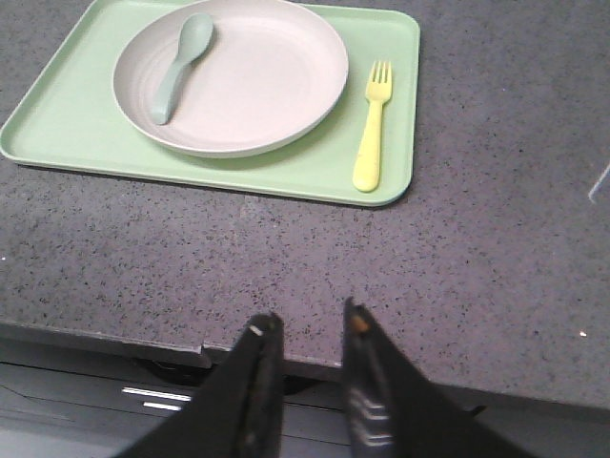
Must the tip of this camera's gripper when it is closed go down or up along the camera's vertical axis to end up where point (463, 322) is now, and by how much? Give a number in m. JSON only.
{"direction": "down", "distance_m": 0.042}

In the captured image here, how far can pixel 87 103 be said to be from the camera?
1.545ft

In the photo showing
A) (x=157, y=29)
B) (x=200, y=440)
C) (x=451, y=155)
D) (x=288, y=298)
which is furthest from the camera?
(x=157, y=29)

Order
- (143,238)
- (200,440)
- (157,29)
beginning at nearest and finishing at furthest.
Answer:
(200,440), (143,238), (157,29)

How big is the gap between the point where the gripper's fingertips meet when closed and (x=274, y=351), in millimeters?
20

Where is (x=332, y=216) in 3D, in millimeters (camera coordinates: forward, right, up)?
(389, 25, 2)

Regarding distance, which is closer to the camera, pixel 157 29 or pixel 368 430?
pixel 368 430

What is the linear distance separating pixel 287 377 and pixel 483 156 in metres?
0.254

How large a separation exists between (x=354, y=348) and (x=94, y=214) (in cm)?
35.4

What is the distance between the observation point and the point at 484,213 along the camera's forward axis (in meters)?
0.385

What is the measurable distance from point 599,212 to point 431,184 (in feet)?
0.435

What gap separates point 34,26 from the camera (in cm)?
54.8

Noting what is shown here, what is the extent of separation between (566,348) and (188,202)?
306mm

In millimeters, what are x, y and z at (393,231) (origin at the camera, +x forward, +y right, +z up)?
(379, 74, -11)

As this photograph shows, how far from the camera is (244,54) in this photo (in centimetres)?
50.4

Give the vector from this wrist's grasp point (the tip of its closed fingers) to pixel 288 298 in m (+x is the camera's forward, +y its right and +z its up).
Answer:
(0.233, -0.013, -0.028)

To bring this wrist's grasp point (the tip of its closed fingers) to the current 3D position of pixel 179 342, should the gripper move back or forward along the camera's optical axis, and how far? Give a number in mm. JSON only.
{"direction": "forward", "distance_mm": 217}

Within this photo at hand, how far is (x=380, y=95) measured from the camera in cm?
45.7

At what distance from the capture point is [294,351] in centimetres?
32.7

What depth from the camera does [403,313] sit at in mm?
340

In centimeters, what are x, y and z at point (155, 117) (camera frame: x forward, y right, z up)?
(44.2, -13.7, 9.4)

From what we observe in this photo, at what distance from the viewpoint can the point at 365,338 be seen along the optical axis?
0.313 ft

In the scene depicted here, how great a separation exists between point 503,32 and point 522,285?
0.306m

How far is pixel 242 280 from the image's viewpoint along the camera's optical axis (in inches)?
14.15

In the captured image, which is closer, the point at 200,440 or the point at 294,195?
the point at 200,440

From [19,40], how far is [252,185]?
355mm

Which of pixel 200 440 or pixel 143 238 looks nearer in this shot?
pixel 200 440
